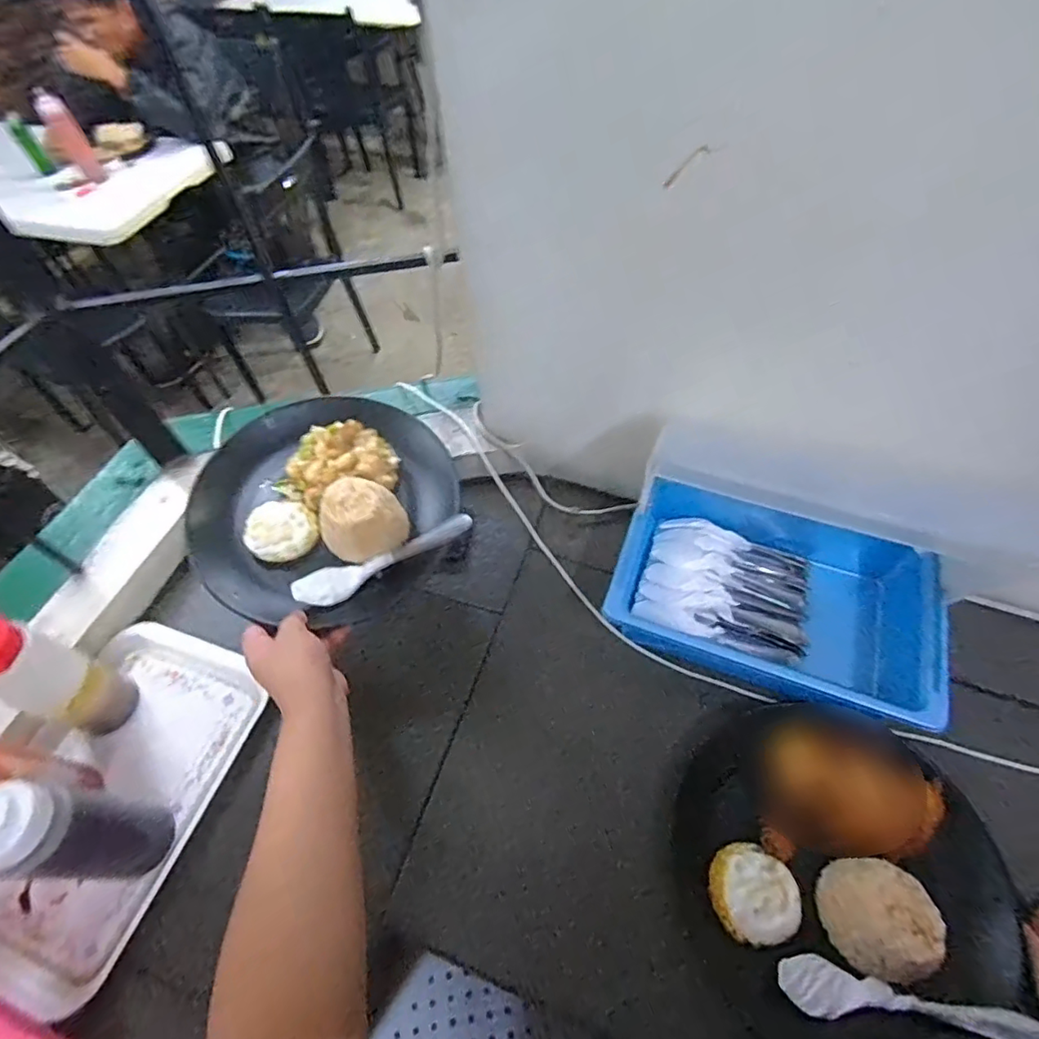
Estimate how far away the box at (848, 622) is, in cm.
61.2
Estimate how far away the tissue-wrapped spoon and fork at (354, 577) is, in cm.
57.4
